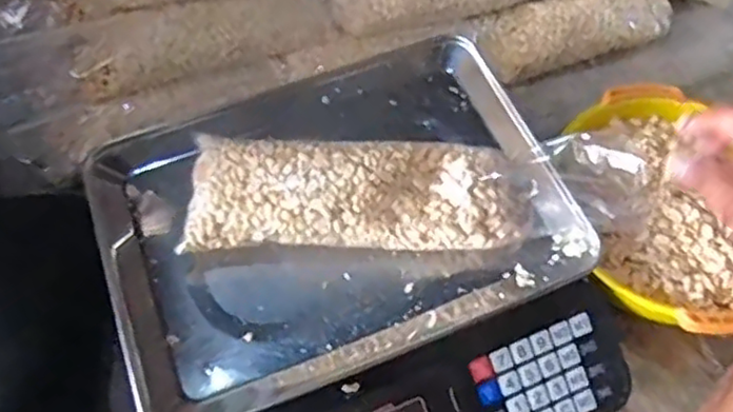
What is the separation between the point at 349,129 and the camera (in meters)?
0.558

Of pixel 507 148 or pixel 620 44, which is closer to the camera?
pixel 507 148

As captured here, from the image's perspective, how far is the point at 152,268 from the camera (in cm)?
49.5

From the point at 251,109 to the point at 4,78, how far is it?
0.725 feet

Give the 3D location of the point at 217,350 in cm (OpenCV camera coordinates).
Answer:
(-9.9, 9.6, 46.5)

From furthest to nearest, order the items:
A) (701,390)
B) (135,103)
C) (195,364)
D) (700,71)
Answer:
(700,71)
(135,103)
(701,390)
(195,364)

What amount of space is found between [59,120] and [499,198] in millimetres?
389

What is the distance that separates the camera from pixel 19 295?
0.559m

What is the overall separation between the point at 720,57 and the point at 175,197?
586 mm

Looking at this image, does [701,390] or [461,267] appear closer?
[461,267]

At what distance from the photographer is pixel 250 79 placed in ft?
2.136

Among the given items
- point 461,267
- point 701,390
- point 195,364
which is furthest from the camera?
point 701,390

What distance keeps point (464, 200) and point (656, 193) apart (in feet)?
0.565

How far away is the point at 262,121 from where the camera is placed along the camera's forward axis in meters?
0.555

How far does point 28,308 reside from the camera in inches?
22.01

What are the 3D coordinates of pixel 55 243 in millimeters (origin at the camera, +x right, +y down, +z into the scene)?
(-262, 32, 589)

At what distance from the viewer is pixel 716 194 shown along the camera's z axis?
44.6cm

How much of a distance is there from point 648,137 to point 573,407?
0.235 meters

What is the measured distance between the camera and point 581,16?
2.300ft

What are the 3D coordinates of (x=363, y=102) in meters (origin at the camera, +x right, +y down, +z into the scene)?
(-0.002, -0.086, 0.567)

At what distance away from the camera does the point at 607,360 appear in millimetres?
508

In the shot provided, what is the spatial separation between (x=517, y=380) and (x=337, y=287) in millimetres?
147

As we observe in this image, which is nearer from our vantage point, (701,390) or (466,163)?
(466,163)
